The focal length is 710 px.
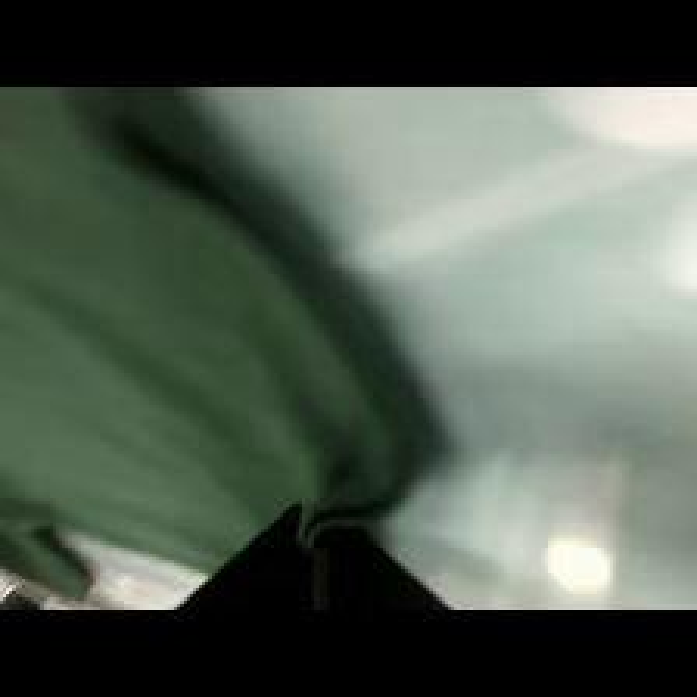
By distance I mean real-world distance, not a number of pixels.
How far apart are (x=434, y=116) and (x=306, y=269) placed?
1.75 inches

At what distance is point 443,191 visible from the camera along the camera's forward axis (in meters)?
0.12

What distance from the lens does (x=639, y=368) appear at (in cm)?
11.9

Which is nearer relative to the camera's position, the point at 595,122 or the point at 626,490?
the point at 595,122

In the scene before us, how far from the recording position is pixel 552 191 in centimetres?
10.6

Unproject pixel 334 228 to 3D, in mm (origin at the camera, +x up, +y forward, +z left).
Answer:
(29, 131, -6)

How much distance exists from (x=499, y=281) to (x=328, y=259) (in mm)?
33

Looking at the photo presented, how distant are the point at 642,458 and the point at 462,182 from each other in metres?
0.06

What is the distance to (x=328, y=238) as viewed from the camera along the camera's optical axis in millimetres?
134

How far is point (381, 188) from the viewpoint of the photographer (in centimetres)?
12.2

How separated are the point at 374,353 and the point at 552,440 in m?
0.04

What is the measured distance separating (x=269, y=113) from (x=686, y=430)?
0.293ft

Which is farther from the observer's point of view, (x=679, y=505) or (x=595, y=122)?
(x=679, y=505)

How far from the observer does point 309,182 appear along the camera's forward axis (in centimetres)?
12.6

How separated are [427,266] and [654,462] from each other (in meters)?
0.06

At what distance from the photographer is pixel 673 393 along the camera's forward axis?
0.12 meters

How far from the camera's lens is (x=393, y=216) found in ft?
0.41

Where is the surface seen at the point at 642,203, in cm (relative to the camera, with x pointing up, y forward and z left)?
(2.6, 10.0, -4.7)

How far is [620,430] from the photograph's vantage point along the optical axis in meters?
0.13

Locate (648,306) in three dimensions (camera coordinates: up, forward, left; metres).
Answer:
(0.012, 0.110, -0.053)
